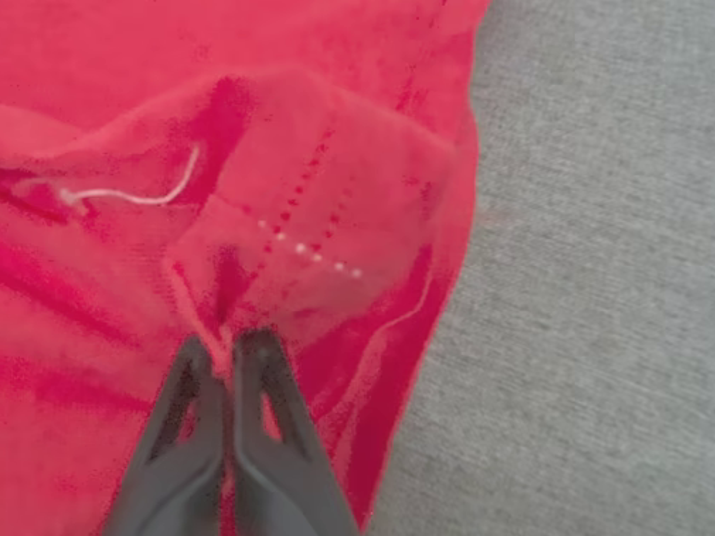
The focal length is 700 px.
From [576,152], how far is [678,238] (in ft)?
0.107

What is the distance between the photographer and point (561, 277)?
18.6 cm

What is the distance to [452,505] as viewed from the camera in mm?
162

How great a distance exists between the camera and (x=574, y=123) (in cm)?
20.6

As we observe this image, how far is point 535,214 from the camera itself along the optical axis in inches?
7.59

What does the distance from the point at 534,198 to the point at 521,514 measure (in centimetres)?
7.8

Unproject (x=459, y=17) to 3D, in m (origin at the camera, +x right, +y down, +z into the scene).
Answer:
(0.025, -0.062, 0.179)

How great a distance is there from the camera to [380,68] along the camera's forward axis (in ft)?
0.580

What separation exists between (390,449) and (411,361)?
0.065 ft

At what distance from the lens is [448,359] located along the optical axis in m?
0.174

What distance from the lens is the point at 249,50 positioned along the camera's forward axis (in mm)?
192

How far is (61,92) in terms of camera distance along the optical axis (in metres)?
0.184

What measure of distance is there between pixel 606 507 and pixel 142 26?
0.169m

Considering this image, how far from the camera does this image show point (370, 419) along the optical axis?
0.161m

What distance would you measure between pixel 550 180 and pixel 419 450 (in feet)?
0.262

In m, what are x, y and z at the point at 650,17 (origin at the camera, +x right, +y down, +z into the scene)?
(0.086, -0.076, 0.228)

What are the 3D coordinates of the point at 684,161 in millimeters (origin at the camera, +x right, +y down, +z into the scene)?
(84, -29, 205)
